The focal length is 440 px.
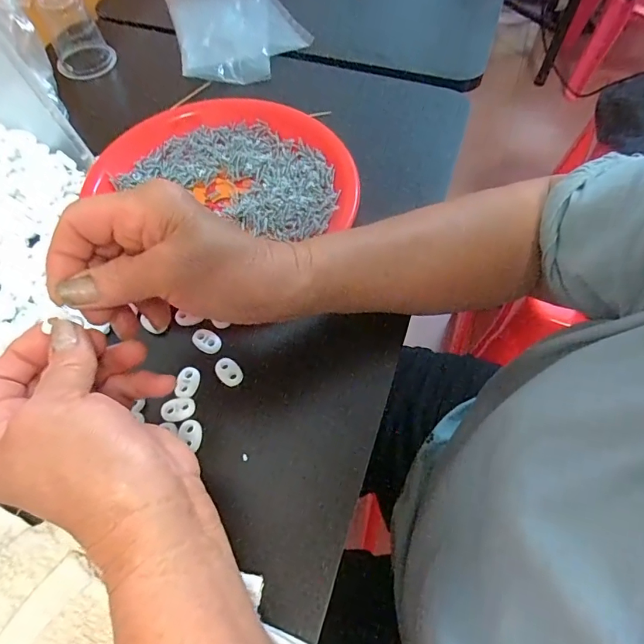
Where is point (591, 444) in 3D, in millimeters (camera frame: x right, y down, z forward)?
(132, 60, 216)

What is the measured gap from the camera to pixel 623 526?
0.620 ft

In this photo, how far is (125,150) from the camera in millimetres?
401

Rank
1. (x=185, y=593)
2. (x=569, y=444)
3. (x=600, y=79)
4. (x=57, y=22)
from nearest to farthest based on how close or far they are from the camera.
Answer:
(x=185, y=593) → (x=569, y=444) → (x=57, y=22) → (x=600, y=79)

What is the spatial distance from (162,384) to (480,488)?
205 mm

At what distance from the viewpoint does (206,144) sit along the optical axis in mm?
422

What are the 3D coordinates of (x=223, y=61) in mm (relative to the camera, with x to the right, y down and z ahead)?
(-109, -289, 487)

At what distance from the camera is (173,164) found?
408mm

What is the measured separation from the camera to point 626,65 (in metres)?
1.841

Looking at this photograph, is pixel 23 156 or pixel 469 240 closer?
pixel 469 240

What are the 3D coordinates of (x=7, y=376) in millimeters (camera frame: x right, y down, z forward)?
(-154, 27, 216)

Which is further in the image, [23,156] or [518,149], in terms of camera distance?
[518,149]

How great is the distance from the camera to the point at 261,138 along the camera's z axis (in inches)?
16.72

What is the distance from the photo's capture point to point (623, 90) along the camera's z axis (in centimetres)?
83.2

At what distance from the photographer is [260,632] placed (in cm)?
19.9

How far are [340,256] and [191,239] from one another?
9.2 cm

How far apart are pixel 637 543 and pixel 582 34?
2.295 m

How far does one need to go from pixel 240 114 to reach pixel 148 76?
0.627 ft

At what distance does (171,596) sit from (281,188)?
316mm

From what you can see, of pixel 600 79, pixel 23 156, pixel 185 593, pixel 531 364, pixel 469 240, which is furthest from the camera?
pixel 600 79

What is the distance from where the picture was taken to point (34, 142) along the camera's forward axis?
379 mm

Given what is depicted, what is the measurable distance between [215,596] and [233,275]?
0.144m

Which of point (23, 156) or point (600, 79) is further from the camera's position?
point (600, 79)
